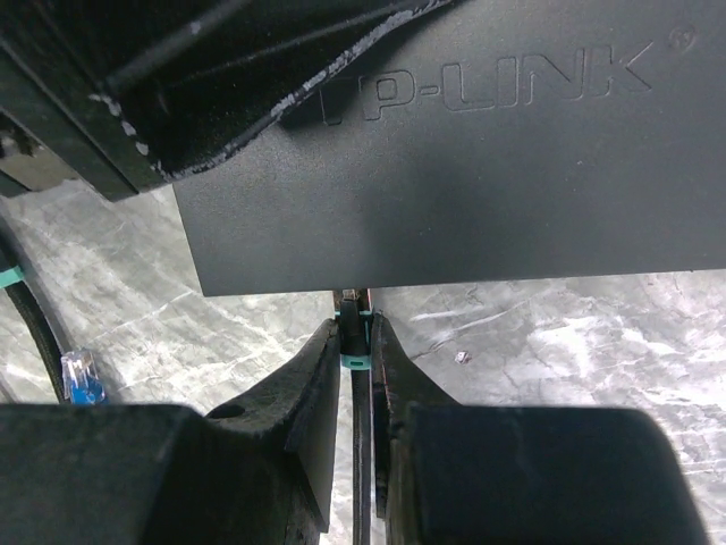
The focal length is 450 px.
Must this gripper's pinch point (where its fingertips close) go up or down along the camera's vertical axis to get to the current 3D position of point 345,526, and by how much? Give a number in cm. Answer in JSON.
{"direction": "down", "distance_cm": 8.9}

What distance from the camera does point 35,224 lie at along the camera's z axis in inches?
6.23

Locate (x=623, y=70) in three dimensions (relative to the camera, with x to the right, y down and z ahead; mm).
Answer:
(58, -45, 101)

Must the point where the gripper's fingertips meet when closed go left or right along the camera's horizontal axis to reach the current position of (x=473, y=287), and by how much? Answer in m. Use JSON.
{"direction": "right", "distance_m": 0.039}

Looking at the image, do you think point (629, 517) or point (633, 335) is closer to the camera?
point (629, 517)

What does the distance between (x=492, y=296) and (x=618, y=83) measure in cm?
7.1

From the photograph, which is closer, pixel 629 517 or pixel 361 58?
pixel 629 517

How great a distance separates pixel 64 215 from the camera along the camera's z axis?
0.15 m

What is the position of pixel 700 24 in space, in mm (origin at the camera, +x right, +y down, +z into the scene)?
(68, -51, 92)

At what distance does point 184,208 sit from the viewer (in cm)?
12.5

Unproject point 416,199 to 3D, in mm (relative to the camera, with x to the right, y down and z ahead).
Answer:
(12, -19, 120)

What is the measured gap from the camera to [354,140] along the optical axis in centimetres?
11.5

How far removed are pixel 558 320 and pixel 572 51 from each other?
0.274 feet

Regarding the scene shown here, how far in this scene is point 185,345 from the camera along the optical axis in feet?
0.56

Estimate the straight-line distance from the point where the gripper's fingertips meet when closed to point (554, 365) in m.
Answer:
0.07

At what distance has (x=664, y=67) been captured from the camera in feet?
0.33

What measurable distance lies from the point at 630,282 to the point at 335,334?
0.09m

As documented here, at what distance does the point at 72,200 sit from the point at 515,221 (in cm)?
14.6

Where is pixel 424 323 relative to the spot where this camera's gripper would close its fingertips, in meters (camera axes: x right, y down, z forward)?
(0.024, 0.000, 0.005)

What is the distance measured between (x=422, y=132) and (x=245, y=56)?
5.0 cm

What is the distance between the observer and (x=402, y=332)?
0.16 metres

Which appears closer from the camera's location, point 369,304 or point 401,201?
point 401,201

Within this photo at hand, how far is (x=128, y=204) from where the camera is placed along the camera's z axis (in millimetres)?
151

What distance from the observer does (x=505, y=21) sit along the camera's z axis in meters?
0.10

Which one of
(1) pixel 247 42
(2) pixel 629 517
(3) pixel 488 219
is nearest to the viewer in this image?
(2) pixel 629 517

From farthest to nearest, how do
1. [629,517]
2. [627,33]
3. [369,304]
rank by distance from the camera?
1. [369,304]
2. [627,33]
3. [629,517]

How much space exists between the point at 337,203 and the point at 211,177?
0.115 ft
